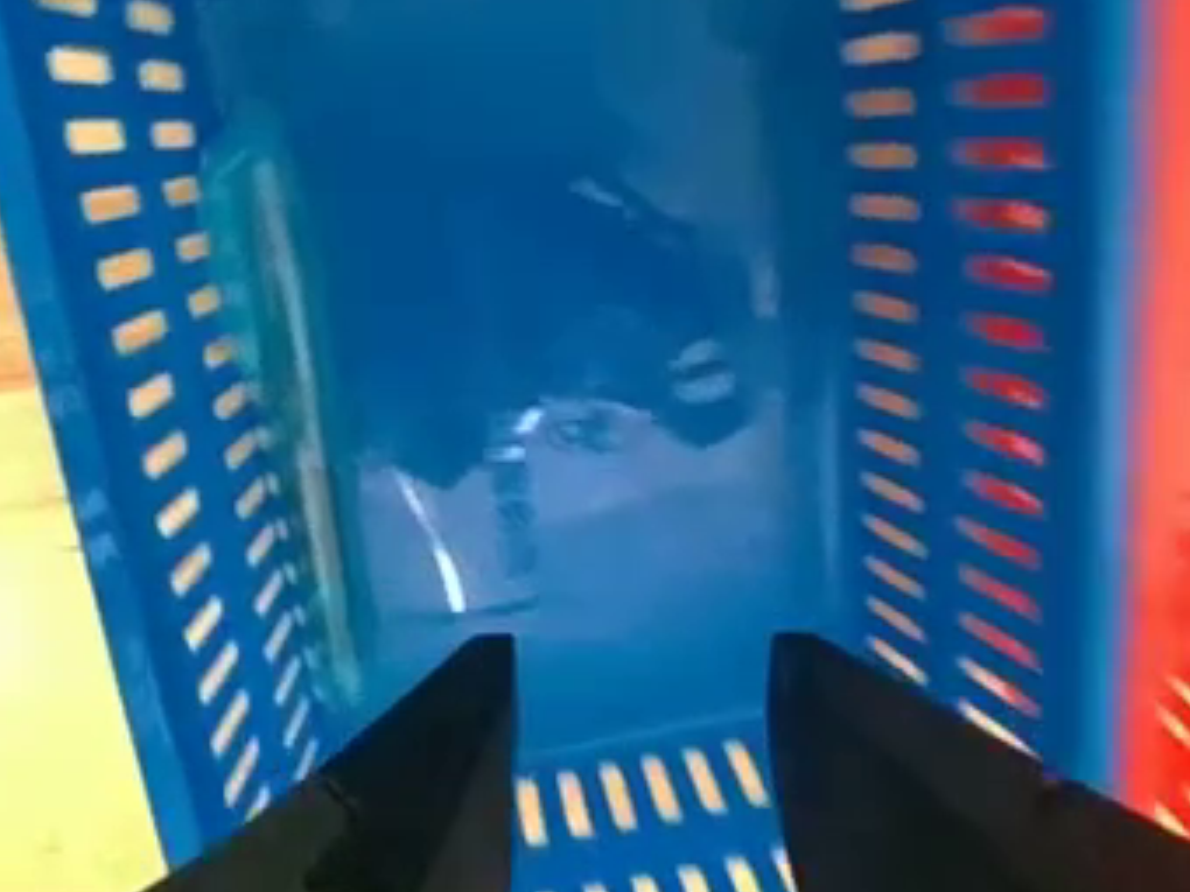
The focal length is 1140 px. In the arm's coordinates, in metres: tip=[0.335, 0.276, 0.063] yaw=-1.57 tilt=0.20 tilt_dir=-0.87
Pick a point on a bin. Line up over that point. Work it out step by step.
Bin: at (540, 386)
Spot straight below the gripper: (547, 520)
Offset right in the picture ≈ -0.002 m
Offset up in the picture ≈ 0.021 m
Picture right, in the arm's axes = (cos(yaw), sin(yaw)) = (cos(-1.57), sin(-1.57)) = (0.001, -1.000)
Picture up, in the arm's axes = (-sin(yaw), cos(yaw)) = (1.000, 0.001)
Move = offset right * picture right + offset up * picture up = -0.002 * (0.001, -1.000) + 0.021 * (1.000, 0.001) = (0.021, 0.002) m
Goal = tip + move = (0.335, 0.276) + (0.021, 0.002) = (0.356, 0.278) m
Length of the move = sqrt(0.021^2 + 0.002^2) = 0.021 m
Lined up before moving (within 0.02 m)? 0.021 >= 0.02, so no
